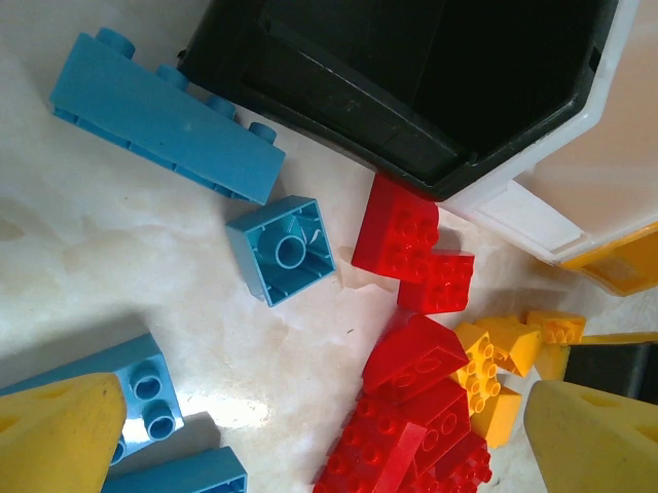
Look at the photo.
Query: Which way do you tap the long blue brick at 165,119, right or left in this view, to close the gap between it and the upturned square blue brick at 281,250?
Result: Right
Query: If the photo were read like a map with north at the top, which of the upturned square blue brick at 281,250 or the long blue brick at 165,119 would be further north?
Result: The long blue brick
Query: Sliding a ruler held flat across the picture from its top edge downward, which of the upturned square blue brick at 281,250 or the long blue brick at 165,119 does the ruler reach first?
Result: The long blue brick
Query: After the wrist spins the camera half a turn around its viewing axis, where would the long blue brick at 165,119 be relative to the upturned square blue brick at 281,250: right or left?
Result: Right
